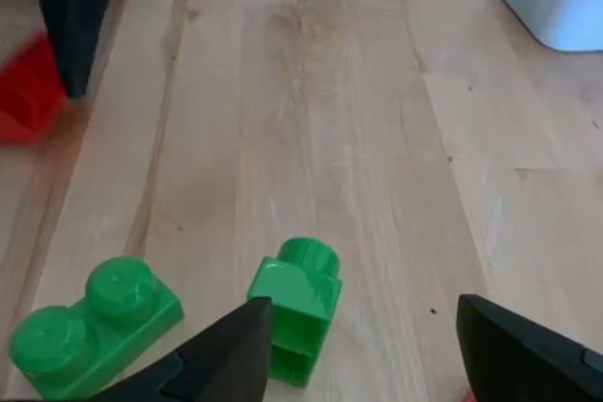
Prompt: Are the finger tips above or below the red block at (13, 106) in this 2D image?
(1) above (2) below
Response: (2)

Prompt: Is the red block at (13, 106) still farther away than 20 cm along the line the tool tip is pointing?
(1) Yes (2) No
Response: (2)

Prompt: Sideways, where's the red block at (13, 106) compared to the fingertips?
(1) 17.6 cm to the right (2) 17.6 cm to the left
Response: (2)

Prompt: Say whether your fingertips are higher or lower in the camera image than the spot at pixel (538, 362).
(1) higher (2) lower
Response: (1)

